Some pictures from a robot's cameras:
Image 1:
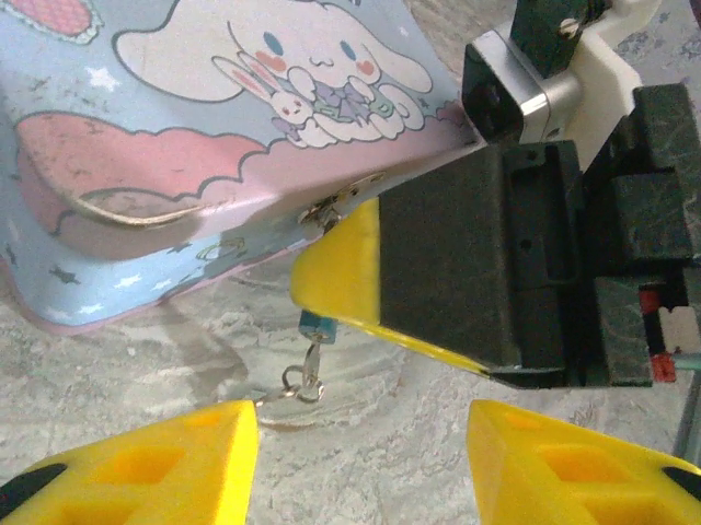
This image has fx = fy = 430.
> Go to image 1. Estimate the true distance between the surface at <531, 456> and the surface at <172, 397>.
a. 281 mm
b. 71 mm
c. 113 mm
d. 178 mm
c. 113 mm
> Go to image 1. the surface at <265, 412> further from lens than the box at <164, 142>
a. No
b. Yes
b. Yes
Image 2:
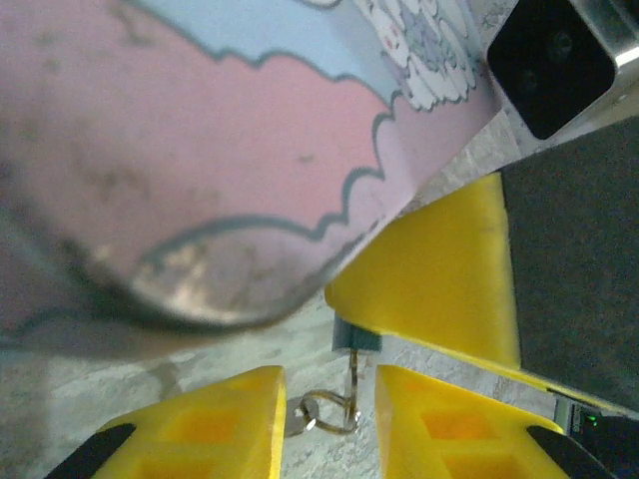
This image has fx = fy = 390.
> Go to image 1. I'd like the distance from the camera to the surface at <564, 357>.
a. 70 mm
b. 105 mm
b. 105 mm
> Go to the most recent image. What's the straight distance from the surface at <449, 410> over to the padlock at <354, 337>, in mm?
25 mm
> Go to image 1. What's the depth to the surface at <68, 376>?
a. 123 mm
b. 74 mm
a. 123 mm
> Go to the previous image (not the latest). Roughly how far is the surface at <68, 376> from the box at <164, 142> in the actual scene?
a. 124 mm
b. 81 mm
b. 81 mm
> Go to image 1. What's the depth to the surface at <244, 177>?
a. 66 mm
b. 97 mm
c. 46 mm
b. 97 mm
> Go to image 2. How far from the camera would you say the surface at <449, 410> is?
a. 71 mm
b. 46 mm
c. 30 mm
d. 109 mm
a. 71 mm
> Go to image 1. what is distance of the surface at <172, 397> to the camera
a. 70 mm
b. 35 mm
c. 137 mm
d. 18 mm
c. 137 mm
